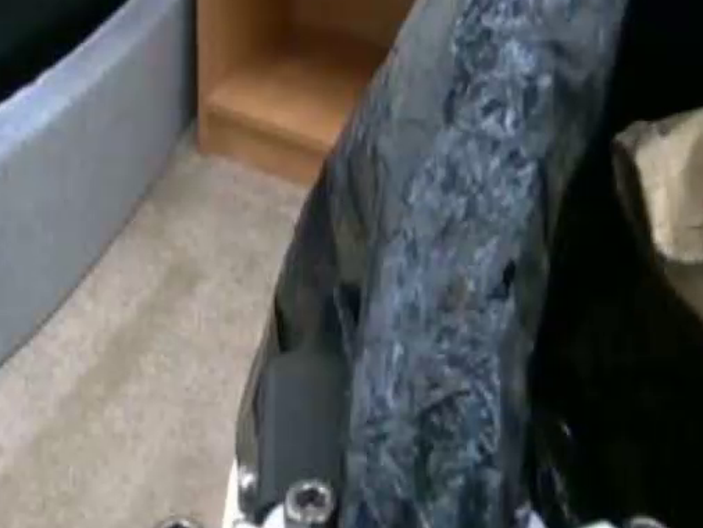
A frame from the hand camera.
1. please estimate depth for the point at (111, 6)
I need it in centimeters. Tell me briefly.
Seen from the camera, the point at (111, 6) lies at a depth of 81.6cm.
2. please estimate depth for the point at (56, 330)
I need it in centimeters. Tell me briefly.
From where the picture was taken, the point at (56, 330) is about 71.3cm away.
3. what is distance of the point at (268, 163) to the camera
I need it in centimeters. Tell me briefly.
The z-distance from the camera to the point at (268, 163) is 96.3cm.
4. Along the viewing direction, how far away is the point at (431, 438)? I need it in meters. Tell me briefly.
The point at (431, 438) has a depth from the camera of 0.087m.
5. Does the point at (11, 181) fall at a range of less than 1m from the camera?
Yes.
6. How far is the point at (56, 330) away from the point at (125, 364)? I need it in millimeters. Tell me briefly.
Between the point at (56, 330) and the point at (125, 364), the distance is 89mm.
